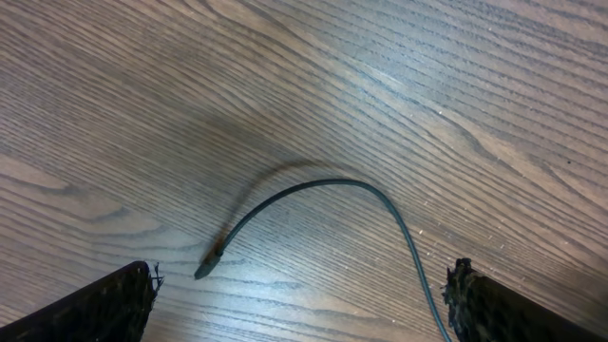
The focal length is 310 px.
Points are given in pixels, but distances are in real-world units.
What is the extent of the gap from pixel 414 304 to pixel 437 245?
54mm

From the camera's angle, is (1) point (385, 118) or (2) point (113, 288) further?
(1) point (385, 118)

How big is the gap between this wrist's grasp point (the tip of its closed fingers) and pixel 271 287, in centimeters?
15.7

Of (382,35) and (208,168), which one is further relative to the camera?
(208,168)

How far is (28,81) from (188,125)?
10.6cm

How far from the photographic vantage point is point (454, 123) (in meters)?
0.21

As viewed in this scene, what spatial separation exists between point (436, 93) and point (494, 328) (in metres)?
0.16

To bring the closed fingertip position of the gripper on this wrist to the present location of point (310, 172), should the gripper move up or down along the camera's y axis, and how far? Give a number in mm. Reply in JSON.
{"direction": "up", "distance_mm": 33}

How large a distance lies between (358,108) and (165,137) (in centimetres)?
13.2

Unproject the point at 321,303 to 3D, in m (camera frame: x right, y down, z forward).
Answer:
(0.013, 0.105, 0.244)

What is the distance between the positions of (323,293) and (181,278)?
110 mm

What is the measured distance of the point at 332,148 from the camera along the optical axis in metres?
0.21

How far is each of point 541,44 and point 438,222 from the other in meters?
0.14

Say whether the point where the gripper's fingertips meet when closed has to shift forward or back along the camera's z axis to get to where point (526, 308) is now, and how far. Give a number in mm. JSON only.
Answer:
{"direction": "back", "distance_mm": 27}

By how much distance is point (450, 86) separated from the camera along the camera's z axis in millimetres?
203

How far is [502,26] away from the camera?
0.19 m

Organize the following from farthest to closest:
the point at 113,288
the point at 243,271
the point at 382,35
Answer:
the point at 243,271
the point at 382,35
the point at 113,288

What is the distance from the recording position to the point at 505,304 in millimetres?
72

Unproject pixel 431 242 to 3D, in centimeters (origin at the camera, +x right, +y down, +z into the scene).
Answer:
(9.5, 5.4, 23.1)

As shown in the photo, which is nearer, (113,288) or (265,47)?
(113,288)

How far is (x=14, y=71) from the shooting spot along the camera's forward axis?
197mm

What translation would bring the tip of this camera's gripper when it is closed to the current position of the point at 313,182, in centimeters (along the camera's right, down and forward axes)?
(0.6, -2.6, 12.3)

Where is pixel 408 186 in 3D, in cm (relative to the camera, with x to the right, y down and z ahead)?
(7.3, 1.1, 22.0)

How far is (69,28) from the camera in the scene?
0.19 m

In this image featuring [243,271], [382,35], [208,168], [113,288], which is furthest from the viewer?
[243,271]

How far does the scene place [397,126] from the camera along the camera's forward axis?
0.21m

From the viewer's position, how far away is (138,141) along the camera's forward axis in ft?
0.69
